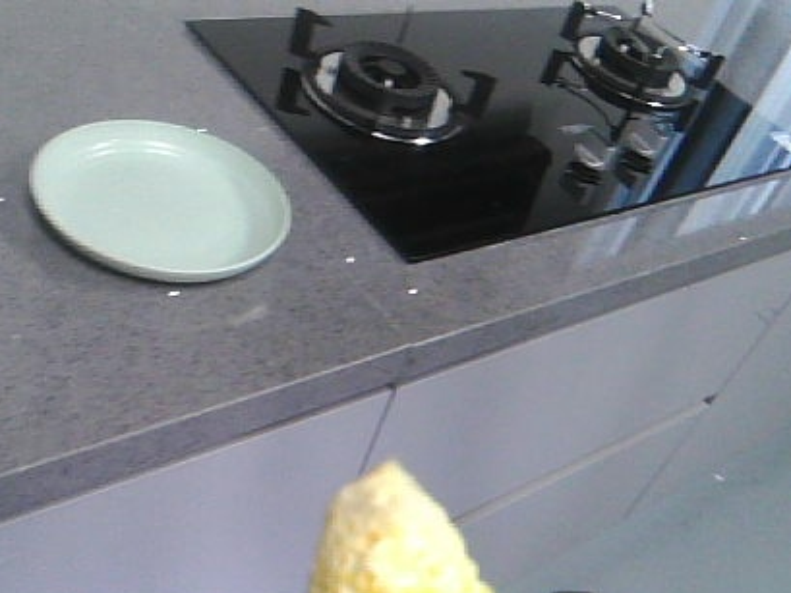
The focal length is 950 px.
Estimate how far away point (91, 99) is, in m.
0.859
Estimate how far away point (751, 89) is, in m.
1.375
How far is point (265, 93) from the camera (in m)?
0.951
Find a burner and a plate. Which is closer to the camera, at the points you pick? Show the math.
Burner: pixel (378, 87), depth: about 95.8 cm
Plate: pixel (159, 201), depth: about 77.9 cm
Depths: 77.9 < 95.8
Closer to the camera: plate
